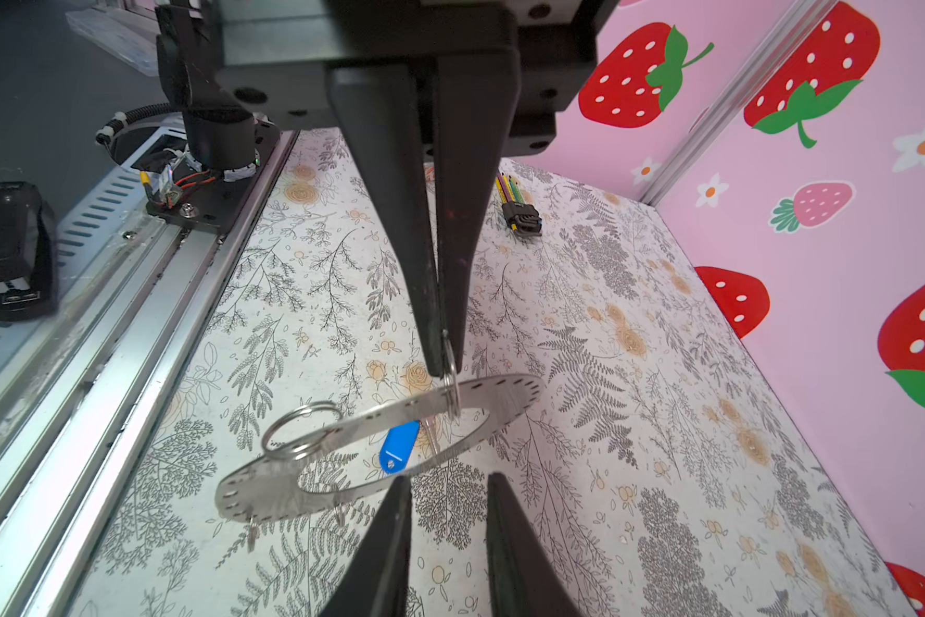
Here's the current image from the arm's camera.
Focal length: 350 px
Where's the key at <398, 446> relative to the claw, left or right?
Left
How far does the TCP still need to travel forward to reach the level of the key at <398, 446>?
137 millimetres
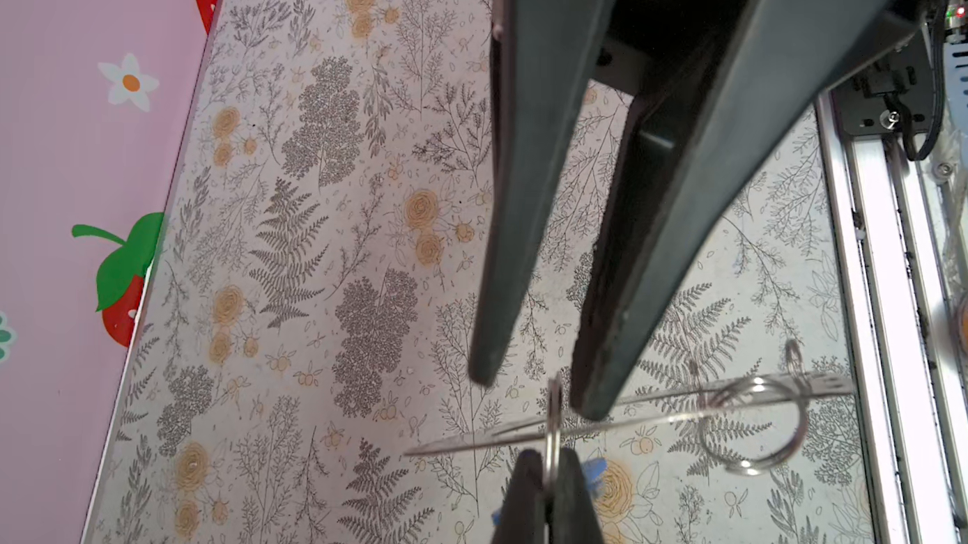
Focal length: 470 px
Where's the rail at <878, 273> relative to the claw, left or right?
Right
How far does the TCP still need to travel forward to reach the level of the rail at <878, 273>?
234 millimetres
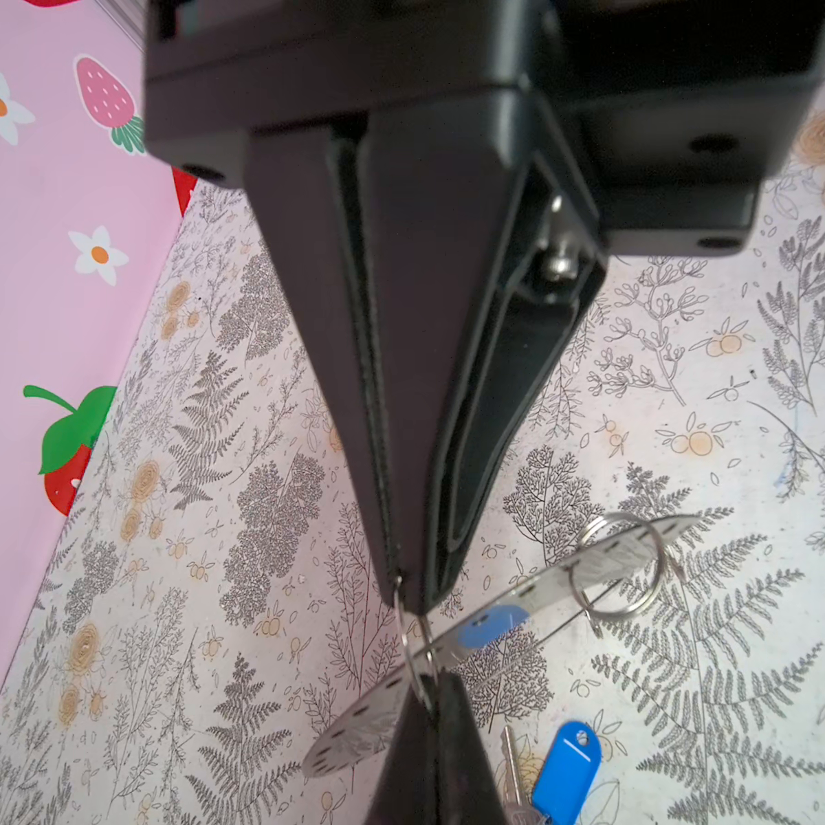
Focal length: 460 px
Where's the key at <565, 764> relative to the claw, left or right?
Right
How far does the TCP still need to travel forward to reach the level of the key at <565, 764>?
74 millimetres
